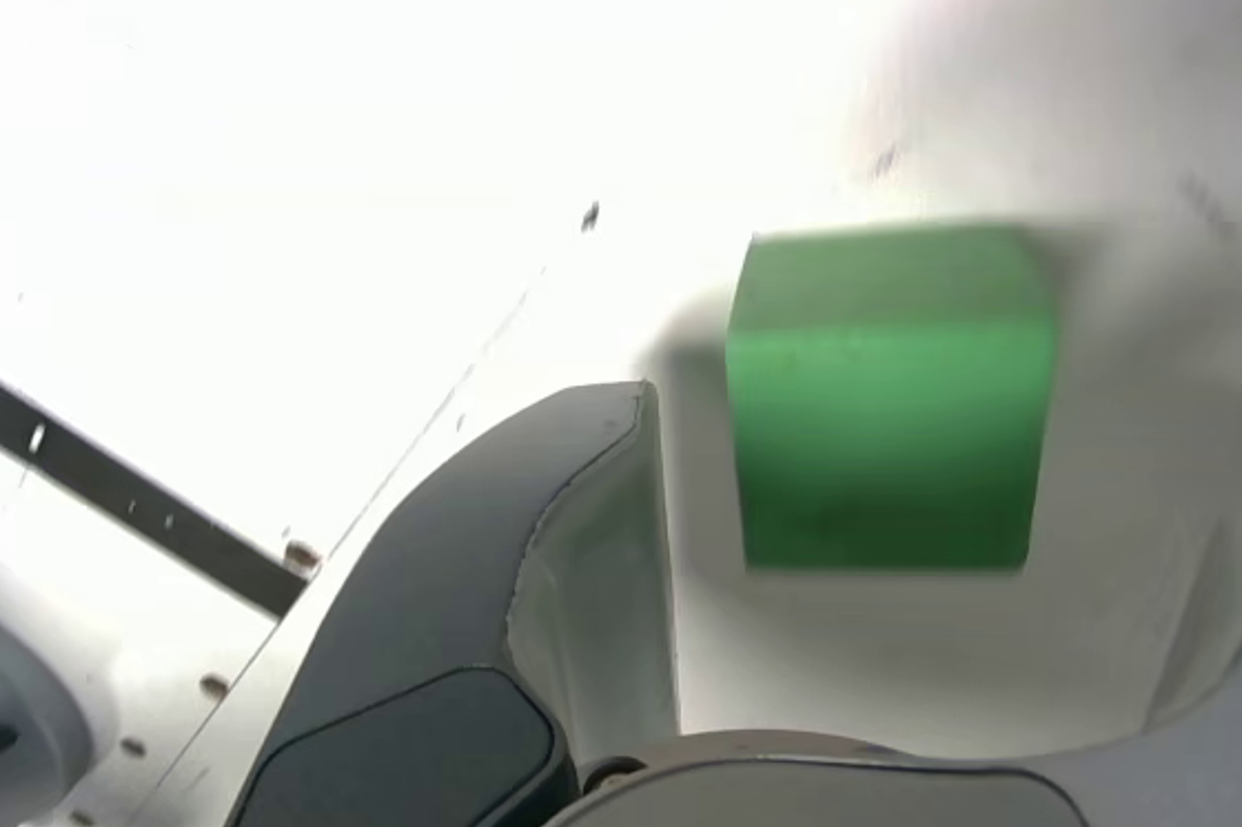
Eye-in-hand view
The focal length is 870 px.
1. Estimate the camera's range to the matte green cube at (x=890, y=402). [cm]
Maybe 11.0 cm.
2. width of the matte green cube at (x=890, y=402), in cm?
Somewhere near 4.0 cm.
